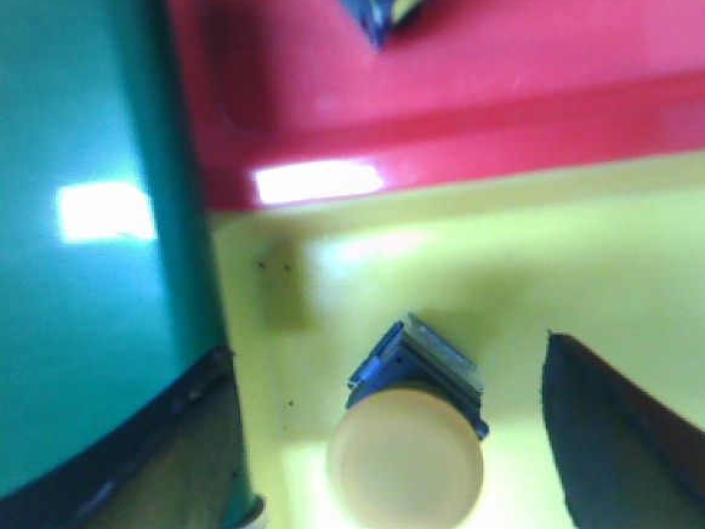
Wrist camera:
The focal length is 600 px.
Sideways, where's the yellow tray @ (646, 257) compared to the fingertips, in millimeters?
86 mm to the right
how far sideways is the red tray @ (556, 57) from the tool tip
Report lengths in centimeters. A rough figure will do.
5 cm to the right
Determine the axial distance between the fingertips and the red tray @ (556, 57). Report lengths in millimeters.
110 mm
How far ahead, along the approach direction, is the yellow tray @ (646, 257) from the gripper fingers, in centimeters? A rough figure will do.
9 cm
